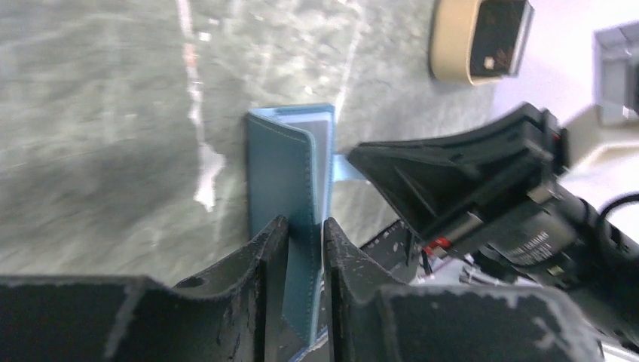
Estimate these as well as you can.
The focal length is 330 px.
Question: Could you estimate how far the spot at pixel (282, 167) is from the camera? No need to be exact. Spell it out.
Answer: Sixteen centimetres

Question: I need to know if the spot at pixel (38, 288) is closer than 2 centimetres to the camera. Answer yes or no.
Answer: No

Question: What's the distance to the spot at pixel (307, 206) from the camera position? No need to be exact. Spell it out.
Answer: Fifteen centimetres

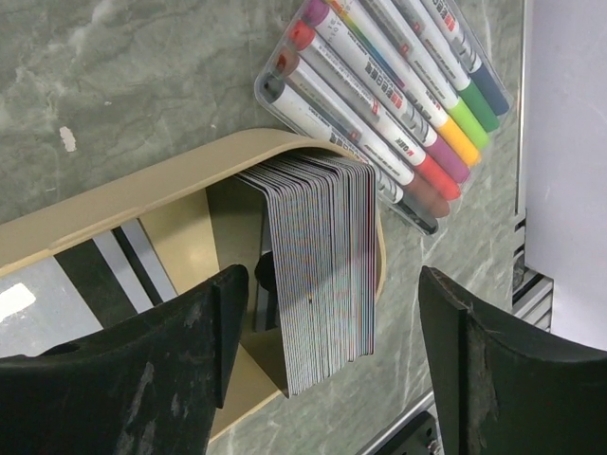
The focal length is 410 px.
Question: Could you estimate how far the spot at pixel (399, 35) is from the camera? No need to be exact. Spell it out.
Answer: Nineteen centimetres

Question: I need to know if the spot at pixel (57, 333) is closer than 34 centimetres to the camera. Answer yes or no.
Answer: Yes

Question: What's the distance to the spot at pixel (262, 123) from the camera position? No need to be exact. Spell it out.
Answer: Eighteen centimetres

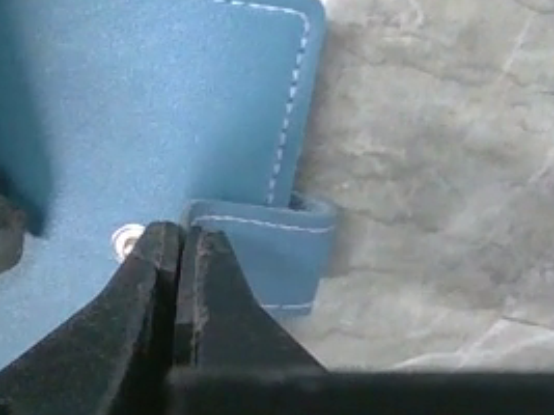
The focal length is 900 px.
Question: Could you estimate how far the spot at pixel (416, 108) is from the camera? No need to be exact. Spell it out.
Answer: Seventeen centimetres

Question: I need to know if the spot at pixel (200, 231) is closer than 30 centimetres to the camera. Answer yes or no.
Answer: Yes

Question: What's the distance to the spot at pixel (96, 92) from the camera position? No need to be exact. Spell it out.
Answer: Fifteen centimetres

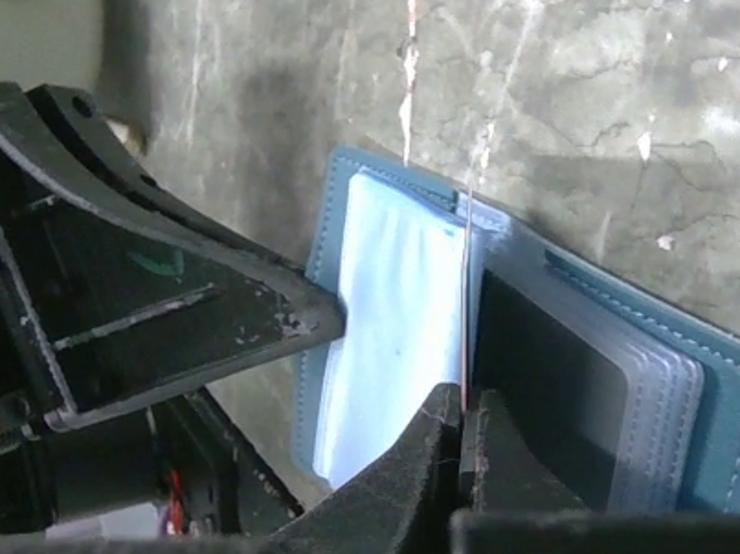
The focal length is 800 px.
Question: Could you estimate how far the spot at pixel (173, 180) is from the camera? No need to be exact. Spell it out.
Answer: Forty-two centimetres

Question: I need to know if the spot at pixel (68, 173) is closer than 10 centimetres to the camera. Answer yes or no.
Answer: No

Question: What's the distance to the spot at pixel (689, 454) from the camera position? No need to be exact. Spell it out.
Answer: Thirteen centimetres

